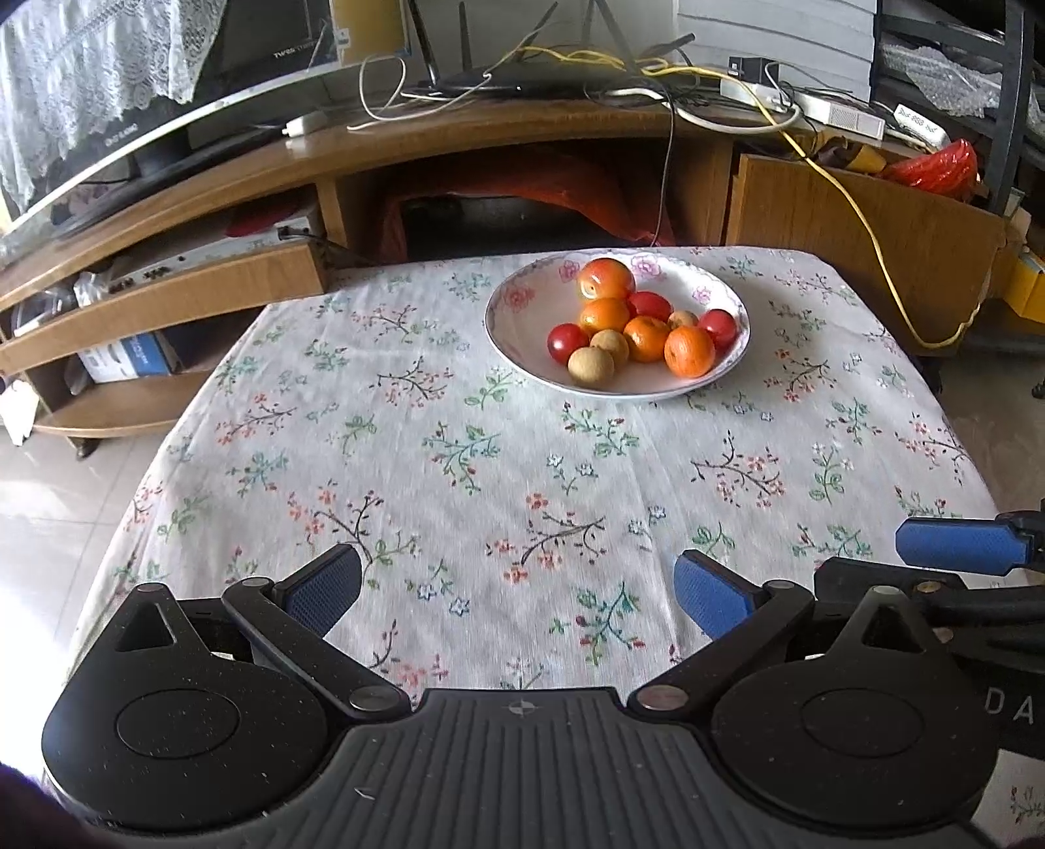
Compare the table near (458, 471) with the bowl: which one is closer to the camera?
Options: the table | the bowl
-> the table
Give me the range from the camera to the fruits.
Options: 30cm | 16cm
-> 30cm
